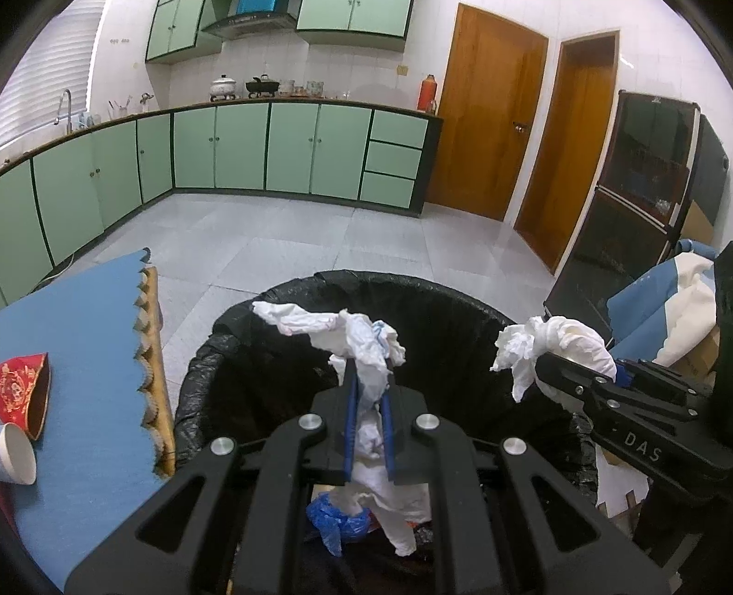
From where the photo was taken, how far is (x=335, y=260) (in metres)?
1.385

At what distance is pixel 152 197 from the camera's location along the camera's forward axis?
5.644 feet

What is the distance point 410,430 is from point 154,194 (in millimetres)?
2553

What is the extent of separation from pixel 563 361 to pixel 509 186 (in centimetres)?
271.6

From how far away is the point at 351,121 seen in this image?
64.80 inches

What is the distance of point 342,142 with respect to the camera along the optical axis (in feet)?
5.718

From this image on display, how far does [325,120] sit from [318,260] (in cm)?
106.4

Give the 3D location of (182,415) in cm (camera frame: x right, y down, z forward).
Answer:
(-11.6, 7.4, 14.0)

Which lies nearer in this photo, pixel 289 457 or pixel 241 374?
pixel 289 457

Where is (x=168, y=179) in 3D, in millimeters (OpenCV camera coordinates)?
(-1704, -1016, 1842)

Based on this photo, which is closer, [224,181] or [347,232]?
[347,232]

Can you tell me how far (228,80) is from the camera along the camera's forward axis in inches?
64.34

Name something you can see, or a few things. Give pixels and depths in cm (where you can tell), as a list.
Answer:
- dark cabinet (643, 191)
- blue-covered table (90, 343)
- bigger white paper wad (569, 341): 13.1 cm
- blue bag (339, 518): 23.9 cm
- black-lined trash bin (412, 283): 30.8 cm
- red packet (20, 389)

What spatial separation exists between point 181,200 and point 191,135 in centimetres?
55.2

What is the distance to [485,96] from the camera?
1.836m

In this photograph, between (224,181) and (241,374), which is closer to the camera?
(241,374)

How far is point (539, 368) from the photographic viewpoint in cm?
14.4

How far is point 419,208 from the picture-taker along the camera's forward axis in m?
1.984
